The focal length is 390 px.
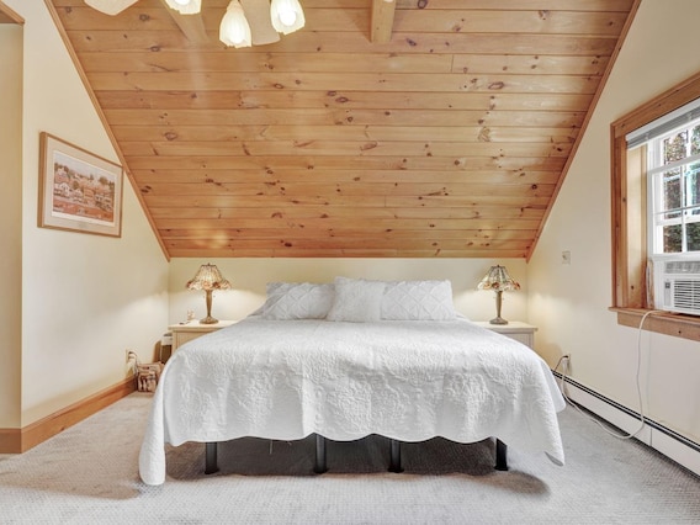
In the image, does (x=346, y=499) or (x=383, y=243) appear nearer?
(x=346, y=499)

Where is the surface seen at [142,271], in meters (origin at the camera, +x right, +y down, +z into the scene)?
(-1.74, 0.08, 3.35)

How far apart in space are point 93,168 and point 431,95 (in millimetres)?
2334

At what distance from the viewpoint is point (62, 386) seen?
246cm

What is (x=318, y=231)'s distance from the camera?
3.49m

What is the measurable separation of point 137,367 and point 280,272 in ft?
4.58

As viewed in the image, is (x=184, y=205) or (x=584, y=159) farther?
(x=184, y=205)

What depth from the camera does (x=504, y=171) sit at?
3000 mm

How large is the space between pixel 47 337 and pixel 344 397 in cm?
182

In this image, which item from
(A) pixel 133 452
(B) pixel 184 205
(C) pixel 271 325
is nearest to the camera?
(A) pixel 133 452

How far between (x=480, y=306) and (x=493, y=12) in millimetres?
2403

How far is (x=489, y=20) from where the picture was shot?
2.27 meters

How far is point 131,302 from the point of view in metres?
3.19

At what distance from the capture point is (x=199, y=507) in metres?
1.64

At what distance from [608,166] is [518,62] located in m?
0.89

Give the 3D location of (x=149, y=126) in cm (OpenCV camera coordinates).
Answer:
(-141, -96, 282)

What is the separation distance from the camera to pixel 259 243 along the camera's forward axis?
3617mm

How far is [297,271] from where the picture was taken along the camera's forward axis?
3.72 meters

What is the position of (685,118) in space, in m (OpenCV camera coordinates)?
(1.67, -0.71, 1.88)

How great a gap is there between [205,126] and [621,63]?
272cm

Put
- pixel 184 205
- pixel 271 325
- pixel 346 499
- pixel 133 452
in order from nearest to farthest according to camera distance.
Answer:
pixel 346 499 < pixel 133 452 < pixel 271 325 < pixel 184 205

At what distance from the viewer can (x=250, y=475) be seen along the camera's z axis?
74.5 inches
